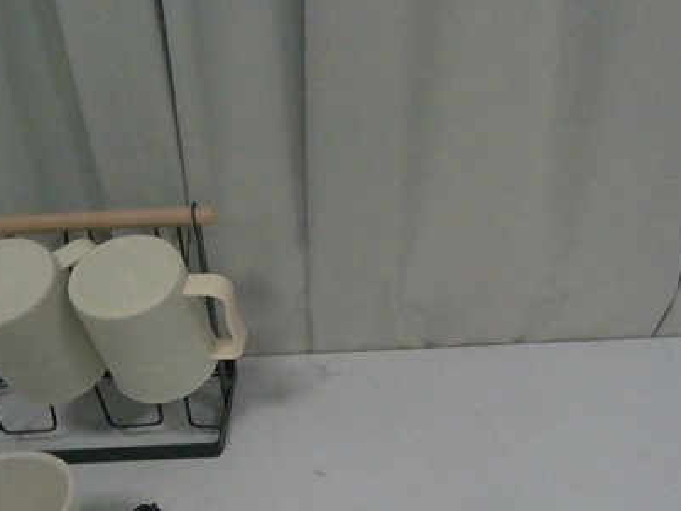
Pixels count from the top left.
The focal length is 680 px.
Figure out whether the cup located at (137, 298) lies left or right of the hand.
left
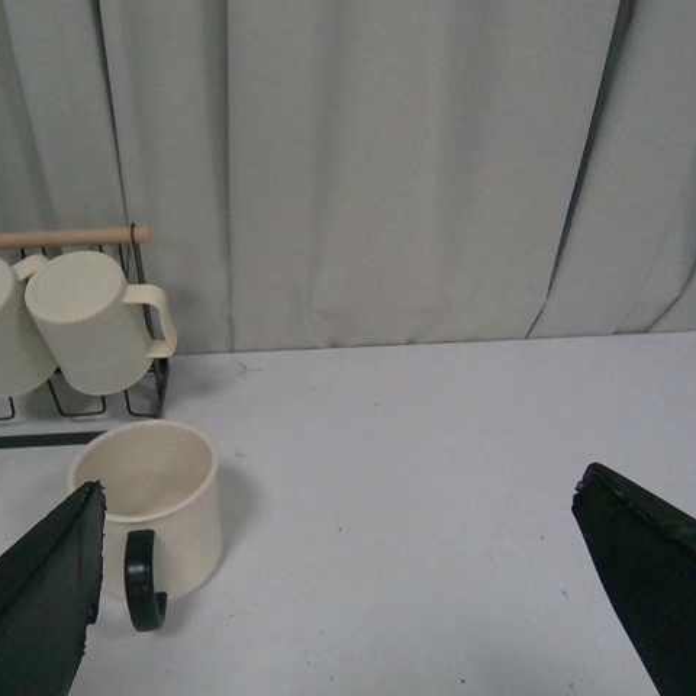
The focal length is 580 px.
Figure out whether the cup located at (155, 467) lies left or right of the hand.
left
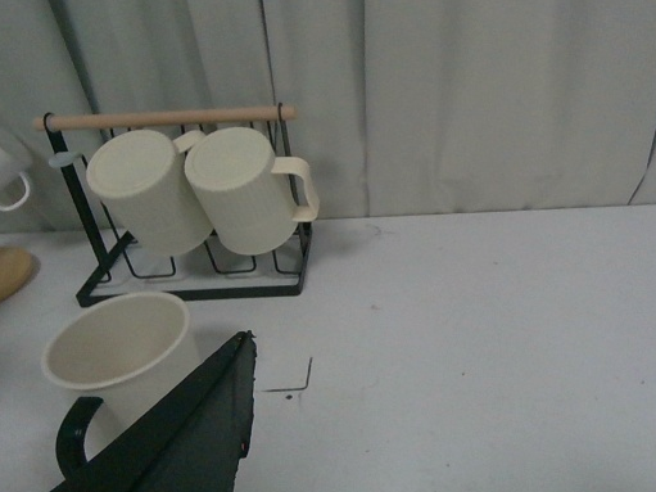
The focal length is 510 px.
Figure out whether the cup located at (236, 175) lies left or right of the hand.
left
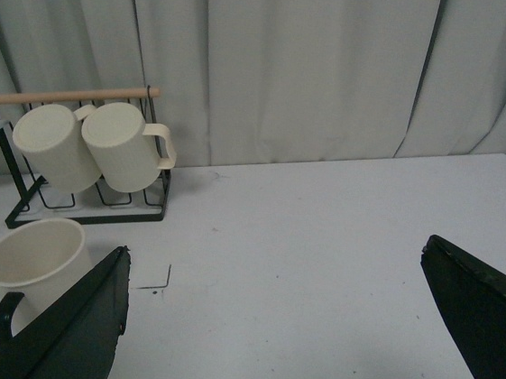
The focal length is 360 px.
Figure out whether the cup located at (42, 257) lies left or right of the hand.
left
